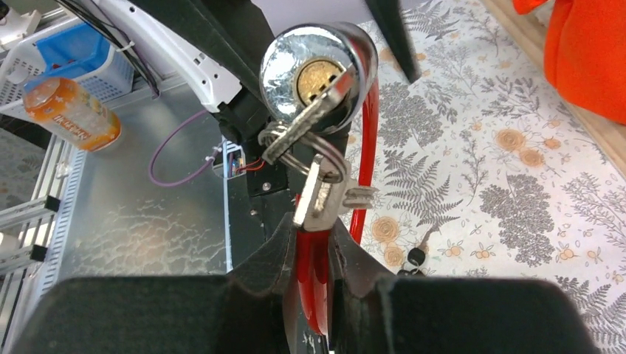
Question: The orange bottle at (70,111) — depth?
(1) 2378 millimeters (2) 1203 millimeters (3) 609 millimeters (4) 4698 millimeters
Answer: (3) 609 millimeters

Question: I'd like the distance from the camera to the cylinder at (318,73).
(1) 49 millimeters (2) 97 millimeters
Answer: (2) 97 millimeters

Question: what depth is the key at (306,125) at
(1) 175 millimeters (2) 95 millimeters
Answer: (2) 95 millimeters

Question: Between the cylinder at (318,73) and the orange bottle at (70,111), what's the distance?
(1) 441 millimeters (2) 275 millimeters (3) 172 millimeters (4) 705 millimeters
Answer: (4) 705 millimeters

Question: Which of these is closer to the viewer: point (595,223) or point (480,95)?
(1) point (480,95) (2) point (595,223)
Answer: (2) point (595,223)

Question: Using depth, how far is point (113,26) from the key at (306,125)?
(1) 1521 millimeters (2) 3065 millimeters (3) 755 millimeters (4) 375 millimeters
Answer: (3) 755 millimeters

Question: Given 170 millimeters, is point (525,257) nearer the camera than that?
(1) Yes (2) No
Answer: (2) No

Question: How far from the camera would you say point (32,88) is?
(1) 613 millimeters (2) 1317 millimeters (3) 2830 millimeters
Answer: (1) 613 millimeters

